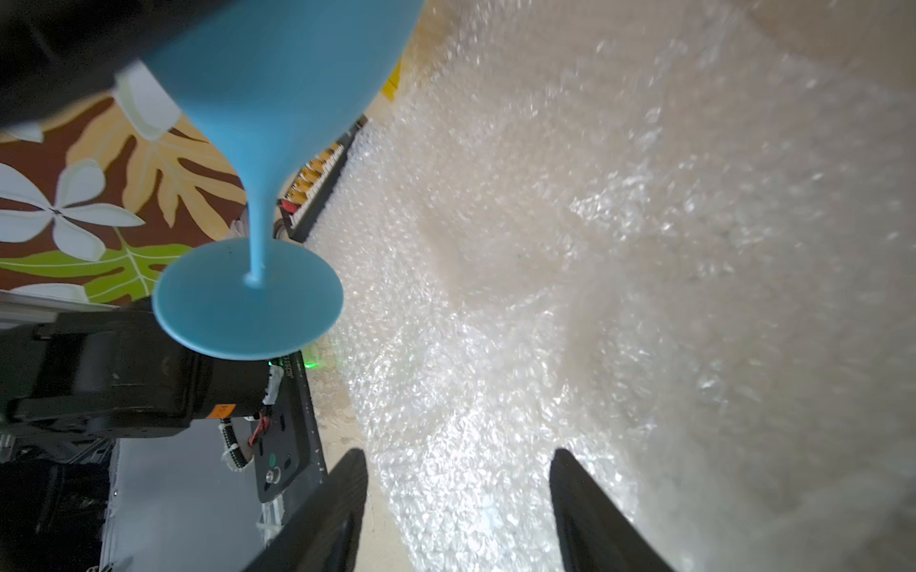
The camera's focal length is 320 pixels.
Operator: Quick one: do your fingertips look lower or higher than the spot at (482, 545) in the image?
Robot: higher
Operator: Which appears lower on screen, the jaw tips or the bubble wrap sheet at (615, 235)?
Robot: the jaw tips
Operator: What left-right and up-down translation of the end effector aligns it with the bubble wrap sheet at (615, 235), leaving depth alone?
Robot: right 3.3 in / up 1.3 in
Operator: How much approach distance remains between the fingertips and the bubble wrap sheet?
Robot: 4.0 in
